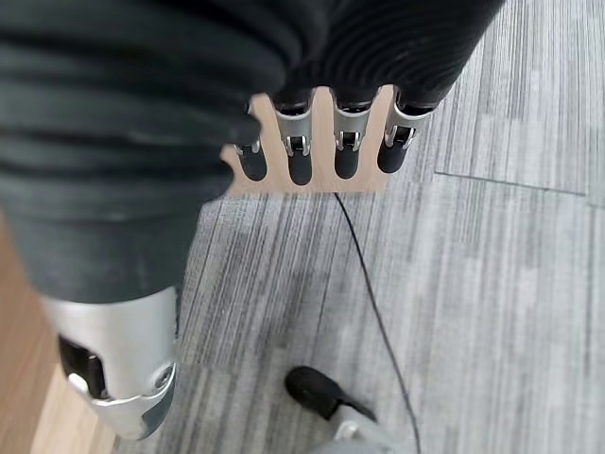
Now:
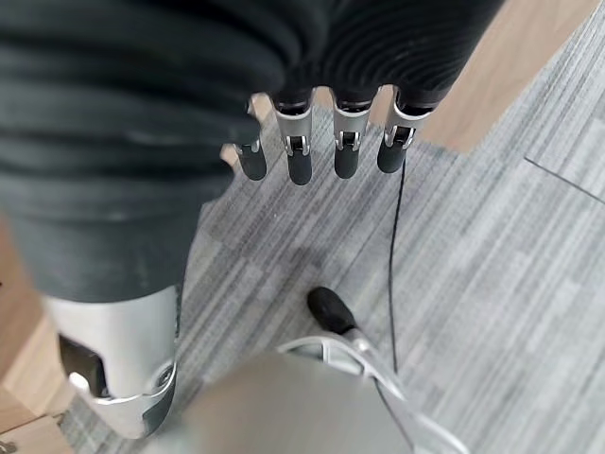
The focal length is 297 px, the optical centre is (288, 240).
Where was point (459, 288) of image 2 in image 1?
[428, 315]
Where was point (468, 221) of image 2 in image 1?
[409, 247]
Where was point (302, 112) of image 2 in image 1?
on the gripper
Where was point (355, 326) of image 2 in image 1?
[343, 399]
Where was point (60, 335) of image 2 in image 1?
on the gripper
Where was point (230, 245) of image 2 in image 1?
[186, 360]
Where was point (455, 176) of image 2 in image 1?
[379, 209]
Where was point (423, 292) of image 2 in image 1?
[396, 333]
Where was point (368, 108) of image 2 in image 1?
on the gripper
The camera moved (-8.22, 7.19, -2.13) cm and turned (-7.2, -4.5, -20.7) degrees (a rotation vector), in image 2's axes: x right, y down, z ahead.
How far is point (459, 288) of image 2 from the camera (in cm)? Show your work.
Match in image 1: (428, 315)
Lens distortion: small
Corrected for the turn = (428, 315) rotated by (7.2, 4.5, 20.7) degrees = (422, 328)
Disparity in y = 328 - 288 = 40 px
Pixels from centre = 328 - 240 = 88 px
Depth = (focal length · move down - pixels from centre · move ahead) / disparity = (297 · 7.19 - 88 · (-2.13)) / 40 = (2135.43 - (-187.44)) / 40 = 2322.87 / 40 = 58.1 cm
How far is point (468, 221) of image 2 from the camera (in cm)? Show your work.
Match in image 1: (409, 247)
Lens distortion: small
Corrected for the turn = (409, 247) rotated by (7.2, 4.5, 20.7) degrees = (432, 258)
Disparity in y = 258 - 221 = 37 px
Pixels from centre = 258 - 240 = 18 px
Depth = (focal length · move down - pixels from centre · move ahead) / disparity = (297 · 7.19 - 18 · (-2.13)) / 37 = (2135.43 - (-38.34)) / 37 = 2173.77 / 37 = 58.8 cm
